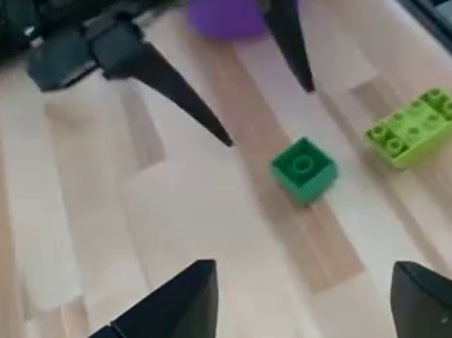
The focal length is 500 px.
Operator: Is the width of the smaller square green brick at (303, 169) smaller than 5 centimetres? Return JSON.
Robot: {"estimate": true}
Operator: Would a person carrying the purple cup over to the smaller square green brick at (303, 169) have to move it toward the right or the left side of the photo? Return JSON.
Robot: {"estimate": "right"}
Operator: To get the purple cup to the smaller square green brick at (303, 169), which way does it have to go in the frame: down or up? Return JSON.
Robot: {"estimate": "down"}
